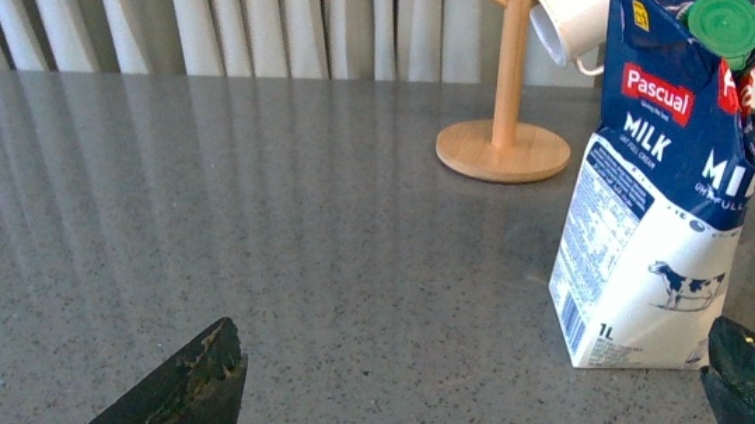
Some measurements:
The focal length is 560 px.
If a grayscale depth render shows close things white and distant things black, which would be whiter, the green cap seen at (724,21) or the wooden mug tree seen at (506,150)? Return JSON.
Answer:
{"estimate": "the green cap"}
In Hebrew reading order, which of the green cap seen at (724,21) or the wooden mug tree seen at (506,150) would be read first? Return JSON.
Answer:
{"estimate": "the green cap"}
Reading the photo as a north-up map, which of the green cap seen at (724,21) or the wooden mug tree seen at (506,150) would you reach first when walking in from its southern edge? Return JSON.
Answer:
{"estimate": "the wooden mug tree"}
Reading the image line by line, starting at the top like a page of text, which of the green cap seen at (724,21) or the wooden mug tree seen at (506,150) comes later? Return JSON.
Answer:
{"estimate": "the wooden mug tree"}
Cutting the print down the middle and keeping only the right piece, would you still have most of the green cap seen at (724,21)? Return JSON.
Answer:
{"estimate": "yes"}
